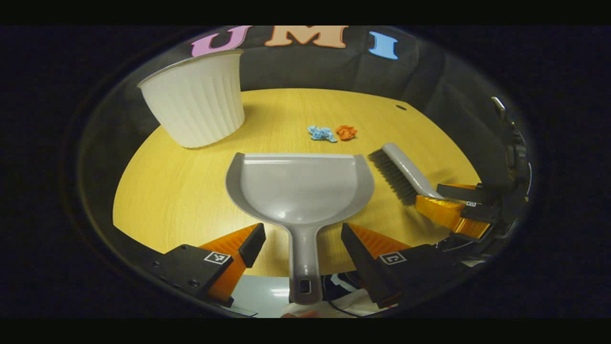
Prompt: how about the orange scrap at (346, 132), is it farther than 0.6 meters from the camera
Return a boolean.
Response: false

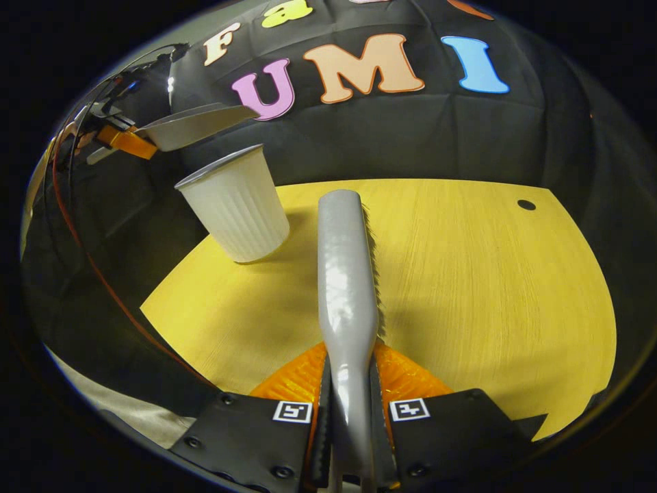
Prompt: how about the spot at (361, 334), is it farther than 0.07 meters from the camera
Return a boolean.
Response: true

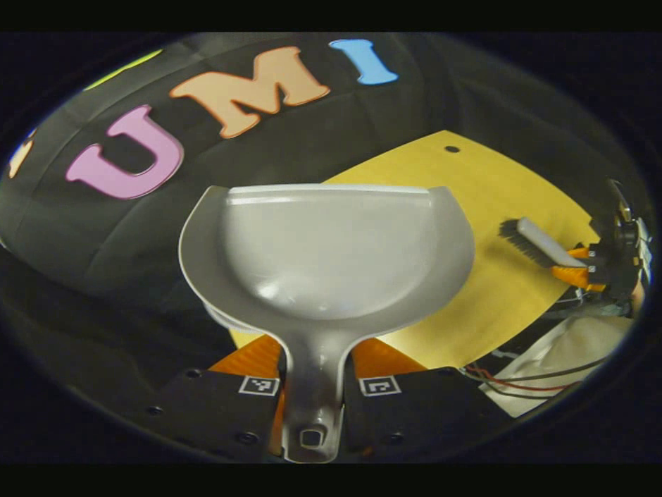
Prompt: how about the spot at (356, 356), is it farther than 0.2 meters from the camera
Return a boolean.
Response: false

